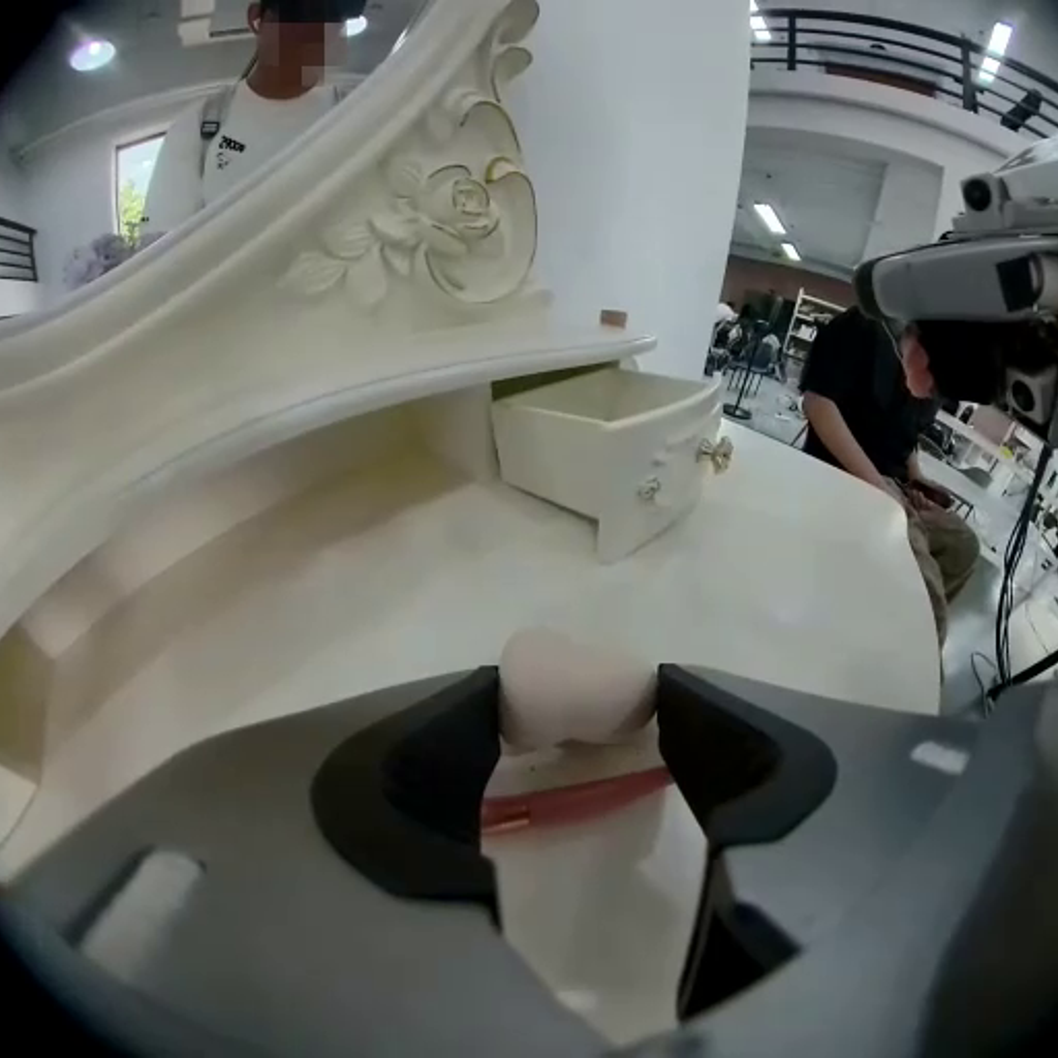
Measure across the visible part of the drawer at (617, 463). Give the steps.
Real size ≈ 13.2 cm
Opposite edges: (509, 482), (712, 448)
Apparent size = √((712 − 509)² + (482 − 448)²) = 206 px
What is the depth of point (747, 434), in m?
0.332
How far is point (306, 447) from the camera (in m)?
0.184
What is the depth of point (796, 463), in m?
0.292
